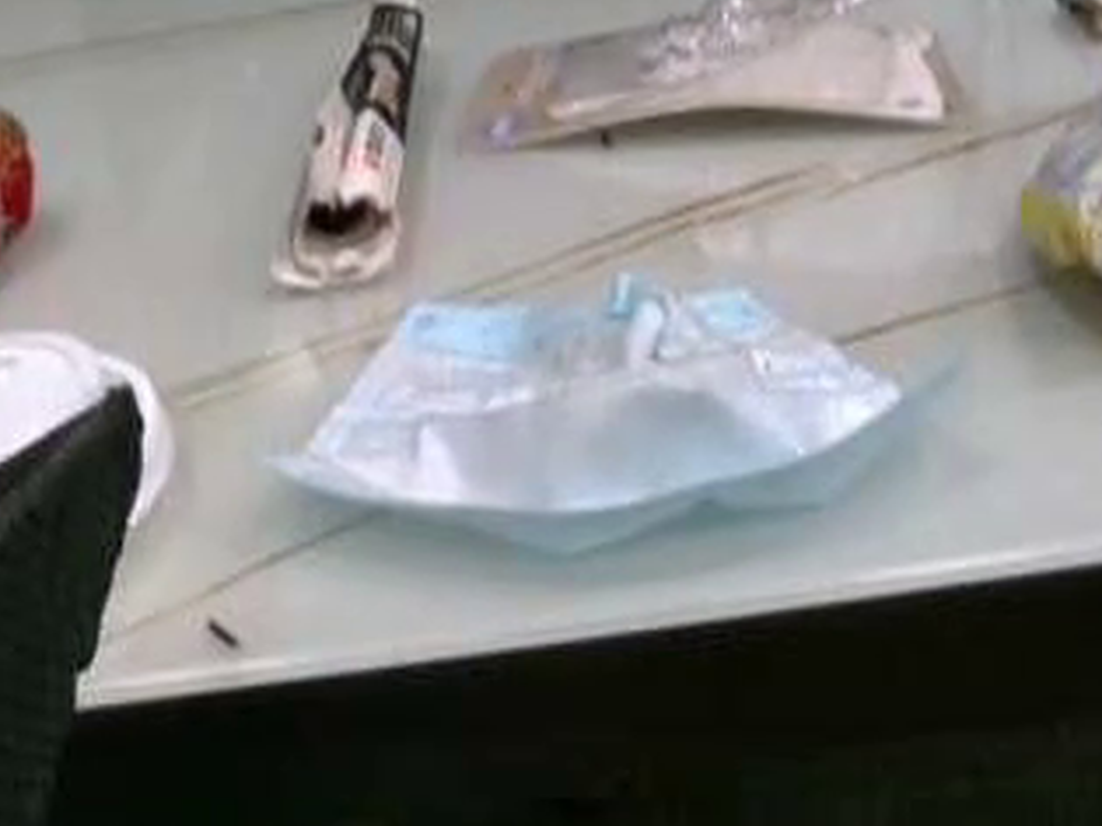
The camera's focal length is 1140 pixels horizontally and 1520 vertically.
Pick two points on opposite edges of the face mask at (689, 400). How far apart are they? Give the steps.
Physical size: about 17.2 cm
Edge pixels: (276, 460), (948, 364)
Size in pixels = sqrt((948 - 276)^2 + (460 - 364)^2) = 679 px
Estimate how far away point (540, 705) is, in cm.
24.1
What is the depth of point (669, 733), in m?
0.246
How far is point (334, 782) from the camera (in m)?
0.247
